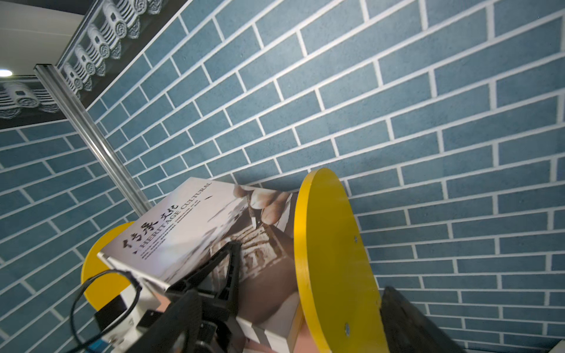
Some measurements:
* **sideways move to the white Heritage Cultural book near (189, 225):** left 13.1 centimeters
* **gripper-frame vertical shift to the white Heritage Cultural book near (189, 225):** down 8.1 centimeters
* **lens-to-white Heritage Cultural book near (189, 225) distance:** 27.1 centimeters
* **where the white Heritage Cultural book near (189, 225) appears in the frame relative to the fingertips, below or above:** above
